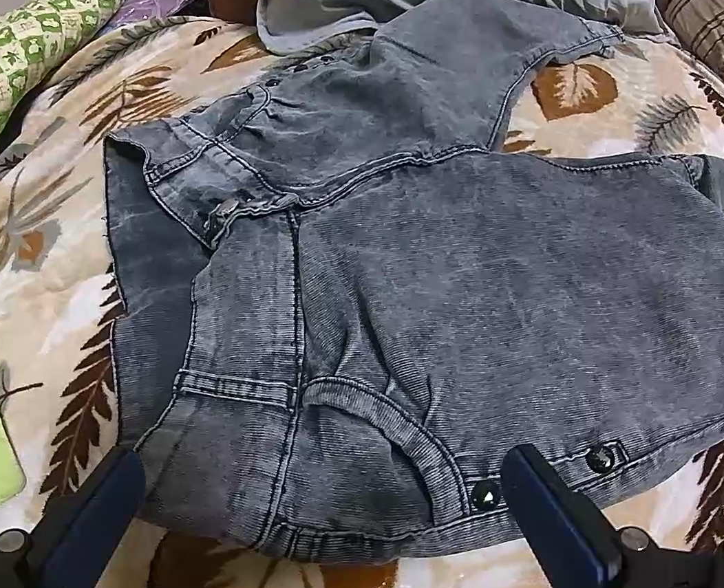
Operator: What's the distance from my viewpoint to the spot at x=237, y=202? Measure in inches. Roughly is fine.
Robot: approximately 10 inches
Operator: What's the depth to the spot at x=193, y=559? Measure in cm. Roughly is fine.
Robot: approximately 16 centimetres
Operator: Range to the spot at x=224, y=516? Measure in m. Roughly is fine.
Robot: approximately 0.15 metres
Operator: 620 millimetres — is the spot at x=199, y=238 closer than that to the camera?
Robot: yes
